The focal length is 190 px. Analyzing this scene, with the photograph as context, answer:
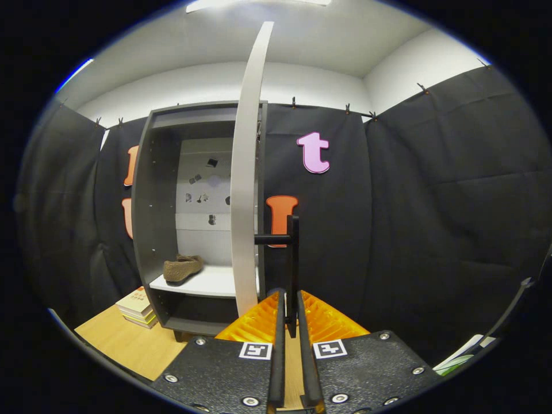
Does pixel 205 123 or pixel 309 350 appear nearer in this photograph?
pixel 309 350

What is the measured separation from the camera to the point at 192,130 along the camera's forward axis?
22.74 inches

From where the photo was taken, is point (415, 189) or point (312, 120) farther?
point (312, 120)

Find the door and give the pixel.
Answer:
[246,190]

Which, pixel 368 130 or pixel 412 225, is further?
pixel 368 130

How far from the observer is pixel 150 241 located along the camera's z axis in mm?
500

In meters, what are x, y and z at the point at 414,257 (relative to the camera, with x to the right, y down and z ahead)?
(0.733, 0.301, 0.772)

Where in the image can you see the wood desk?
(134,345)

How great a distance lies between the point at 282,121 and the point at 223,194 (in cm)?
66.5

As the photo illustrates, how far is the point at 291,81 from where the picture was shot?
3.826 ft

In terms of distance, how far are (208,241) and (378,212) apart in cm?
93.9

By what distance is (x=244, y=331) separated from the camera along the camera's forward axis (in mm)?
82

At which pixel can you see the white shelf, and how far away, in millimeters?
(211, 283), 513 millimeters

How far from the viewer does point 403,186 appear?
87.6 cm

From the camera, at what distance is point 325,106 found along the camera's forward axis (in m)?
1.15

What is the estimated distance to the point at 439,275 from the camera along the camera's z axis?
601 millimetres

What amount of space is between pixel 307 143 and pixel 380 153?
47.2 cm

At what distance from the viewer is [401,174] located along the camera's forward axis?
0.90 metres

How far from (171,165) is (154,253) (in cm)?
38.8

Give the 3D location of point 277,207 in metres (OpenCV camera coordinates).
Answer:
(0.007, 0.002, 0.973)
